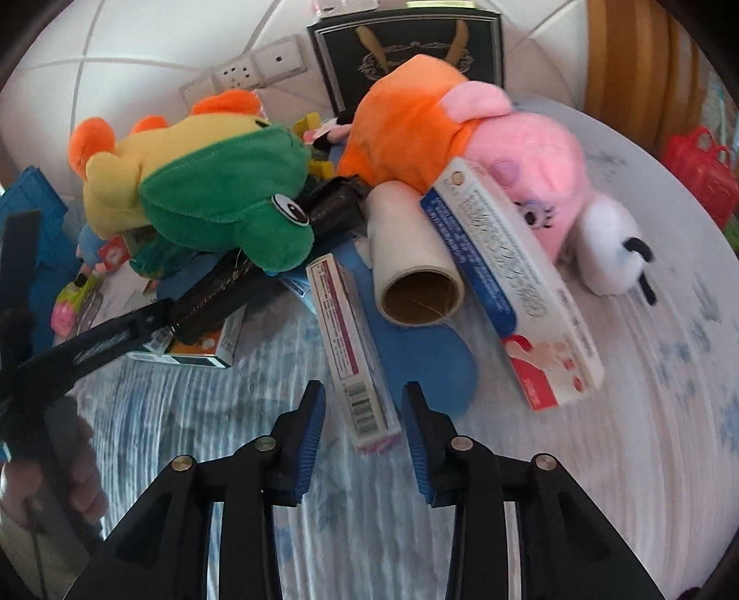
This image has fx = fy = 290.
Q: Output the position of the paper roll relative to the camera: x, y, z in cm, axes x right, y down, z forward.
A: 2.5, -2.7, 13.4
